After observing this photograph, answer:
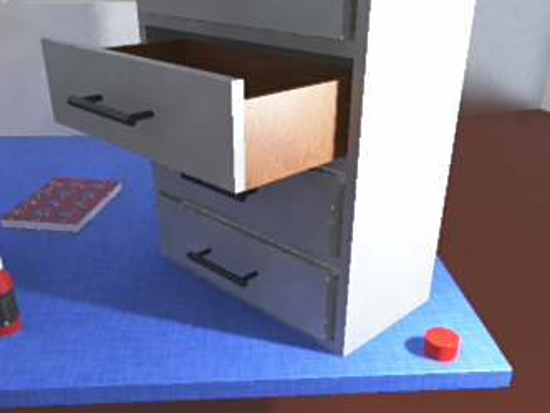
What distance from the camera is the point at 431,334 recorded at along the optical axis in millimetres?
744

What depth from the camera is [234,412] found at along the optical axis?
1565mm

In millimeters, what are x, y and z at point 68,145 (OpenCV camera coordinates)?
(-530, -153, 1554)

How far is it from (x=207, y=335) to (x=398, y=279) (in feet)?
0.870

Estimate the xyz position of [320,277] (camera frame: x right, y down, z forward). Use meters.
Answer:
(0.056, 0.087, 0.711)

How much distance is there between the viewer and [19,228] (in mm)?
1085

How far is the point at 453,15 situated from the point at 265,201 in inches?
11.81

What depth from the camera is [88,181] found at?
1260 mm

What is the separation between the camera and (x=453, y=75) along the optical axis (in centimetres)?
72.7

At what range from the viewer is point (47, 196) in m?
1.182

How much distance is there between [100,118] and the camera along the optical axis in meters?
0.690

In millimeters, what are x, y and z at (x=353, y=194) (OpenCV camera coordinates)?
(87, -11, 655)

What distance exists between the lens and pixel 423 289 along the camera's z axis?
846mm

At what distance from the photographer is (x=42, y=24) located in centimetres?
152.3
